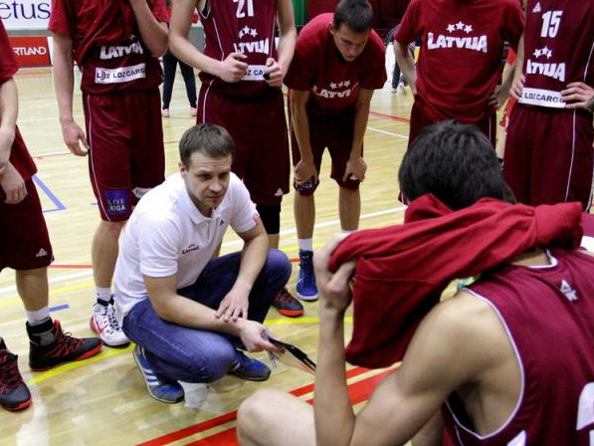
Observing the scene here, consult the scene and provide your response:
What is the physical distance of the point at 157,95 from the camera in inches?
132

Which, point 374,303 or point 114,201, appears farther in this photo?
point 114,201

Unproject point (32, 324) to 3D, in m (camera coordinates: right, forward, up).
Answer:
(-1.26, 2.93, -0.48)

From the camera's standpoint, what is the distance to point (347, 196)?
3.93 metres

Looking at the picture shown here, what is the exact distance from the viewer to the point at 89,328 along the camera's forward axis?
3389 mm

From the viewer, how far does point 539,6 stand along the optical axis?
3.01 m

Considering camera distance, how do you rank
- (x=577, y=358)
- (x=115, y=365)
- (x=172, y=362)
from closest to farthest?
(x=577, y=358) → (x=172, y=362) → (x=115, y=365)

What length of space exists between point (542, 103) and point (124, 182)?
2.17 metres

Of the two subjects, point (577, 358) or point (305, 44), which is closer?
point (577, 358)

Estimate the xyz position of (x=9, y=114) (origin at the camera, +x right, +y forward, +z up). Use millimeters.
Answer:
(-1193, 2548, 448)

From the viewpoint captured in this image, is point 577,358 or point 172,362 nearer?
point 577,358

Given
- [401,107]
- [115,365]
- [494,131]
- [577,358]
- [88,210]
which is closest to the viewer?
[577,358]

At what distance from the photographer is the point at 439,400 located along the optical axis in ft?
4.12

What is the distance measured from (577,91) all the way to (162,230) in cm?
206

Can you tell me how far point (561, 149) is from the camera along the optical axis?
304 centimetres

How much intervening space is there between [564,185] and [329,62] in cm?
142

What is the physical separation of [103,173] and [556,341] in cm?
249

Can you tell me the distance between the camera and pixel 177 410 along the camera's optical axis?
8.76ft

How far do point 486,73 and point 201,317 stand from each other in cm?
212

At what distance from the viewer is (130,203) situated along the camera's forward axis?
10.6 ft

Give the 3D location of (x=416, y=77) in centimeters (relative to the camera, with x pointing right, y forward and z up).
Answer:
(74, 379, 90)

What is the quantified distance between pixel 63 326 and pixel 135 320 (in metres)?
0.99

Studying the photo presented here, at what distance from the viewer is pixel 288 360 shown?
261cm
